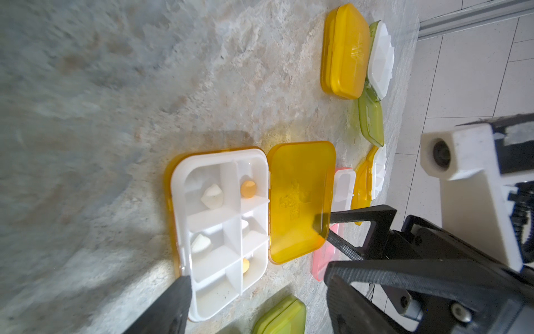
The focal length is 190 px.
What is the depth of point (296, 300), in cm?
19.7
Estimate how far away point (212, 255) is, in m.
0.12
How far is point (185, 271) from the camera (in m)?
0.10
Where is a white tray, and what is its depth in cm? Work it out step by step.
Position in the image: (219, 282)
Edges: (216, 153), (233, 299)
Apparent size = √((233 - 216)² + (299 - 153)²) = 147 px
Physical size ≈ 9.5 cm
Distance = focal length × physical size / apparent size = 190 × 9.5 / 147 = 12.3 cm
